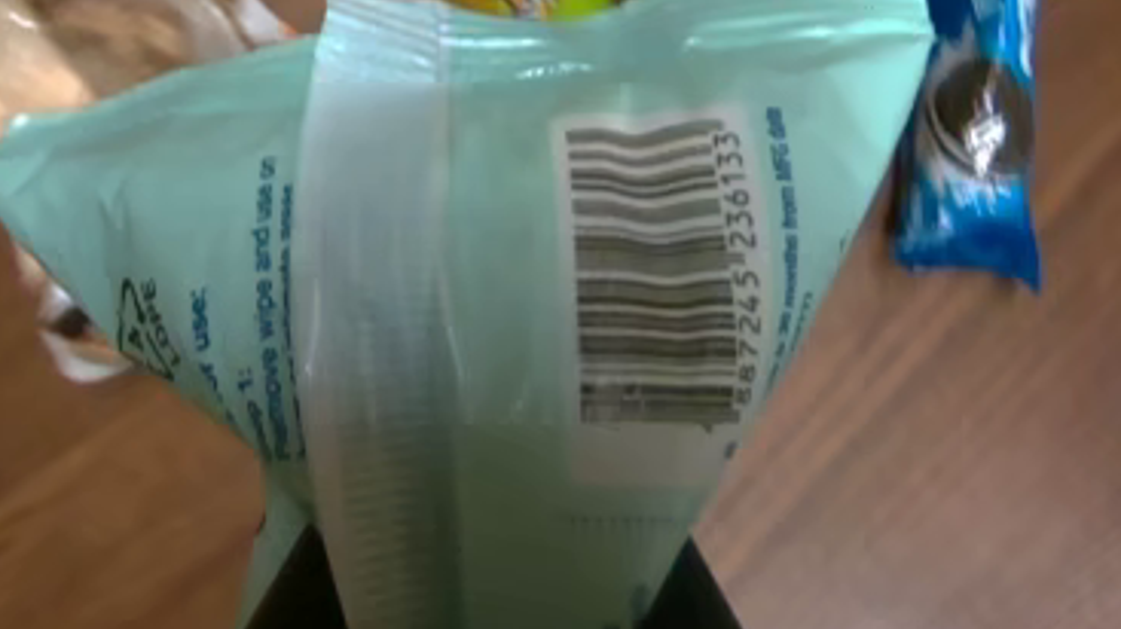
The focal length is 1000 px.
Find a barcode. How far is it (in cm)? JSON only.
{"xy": [661, 181], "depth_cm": 6.9}
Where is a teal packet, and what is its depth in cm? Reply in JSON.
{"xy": [456, 233], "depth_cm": 6.8}
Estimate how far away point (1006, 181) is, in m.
0.36
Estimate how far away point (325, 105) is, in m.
0.07
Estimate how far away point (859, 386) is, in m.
0.40
